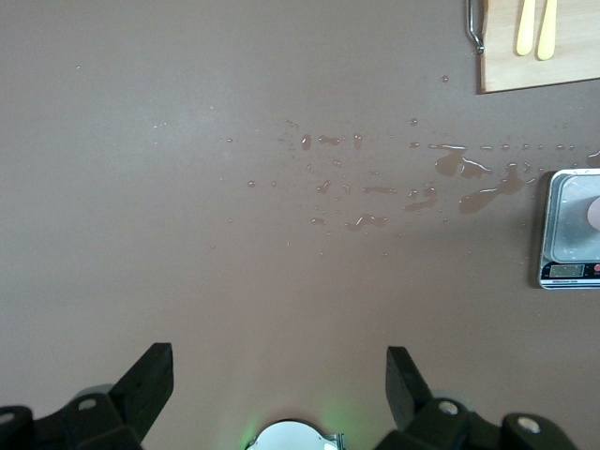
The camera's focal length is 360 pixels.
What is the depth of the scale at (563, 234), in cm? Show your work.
True span: about 20.2 cm
Edges: (568, 170), (568, 288)
Span in pixels = 288 - 170 = 118 px
Depth = focal length * true span / span in pixels = 360 * 20.2 / 118 = 61.6 cm
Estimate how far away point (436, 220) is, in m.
0.618
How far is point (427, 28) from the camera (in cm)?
54.9
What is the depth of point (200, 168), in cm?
61.2
